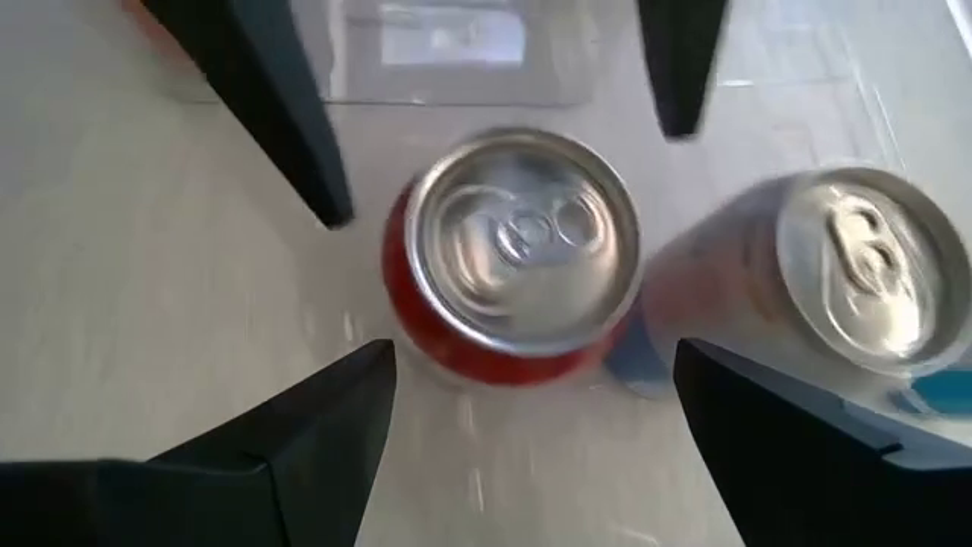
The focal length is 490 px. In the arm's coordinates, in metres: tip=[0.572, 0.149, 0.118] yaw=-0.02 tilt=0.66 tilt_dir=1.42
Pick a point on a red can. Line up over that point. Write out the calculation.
Red can: pixel (511, 245)
Where the gripper would land: (541, 358)
Error right in the picture ≈ -0.007 m
Error up in the picture ≈ 0.024 m
Picture right, in the arm's axes = (cos(yaw), sin(yaw)) = (cos(-0.02), sin(-0.02)) = (1.000, -0.020)
Picture up, in the arm's axes = (-sin(yaw), cos(yaw)) = (0.020, 1.000)
Move = error right · picture right + error up · picture up = -0.007 · (1.000, -0.020) + 0.024 · (0.020, 1.000) = (-0.007, 0.024) m
Goal = tip + move = (0.572, 0.149) + (-0.007, 0.024) = (0.565, 0.173) m
Length of the move = √((-0.007)² + 0.024²) = 0.025 m
Lined up before the move (within 0.02 m)? 0.025 ≥ 0.02, so no
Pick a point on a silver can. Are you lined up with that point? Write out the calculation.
Silver can: pixel (814, 278)
Where the gripper would land: (541, 358)
Error right in the picture ≈ 0.069 m
Error up in the picture ≈ 0.020 m
Picture right, in the arm's axes = (cos(yaw), sin(yaw)) = (cos(-0.02), sin(-0.02)) = (1.000, -0.020)
Picture up, in the arm's axes = (-sin(yaw), cos(yaw)) = (0.020, 1.000)
Move = error right · picture right + error up · picture up = 0.069 · (1.000, -0.020) + 0.020 · (0.020, 1.000) = (0.069, 0.019) m
Goal = tip + move = (0.572, 0.149) + (0.069, 0.019) = (0.641, 0.168) m
Length of the move = √(0.069² + 0.019²) = 0.072 m
Lined up (within 0.02 m)? 0.072 ≥ 0.02, so no
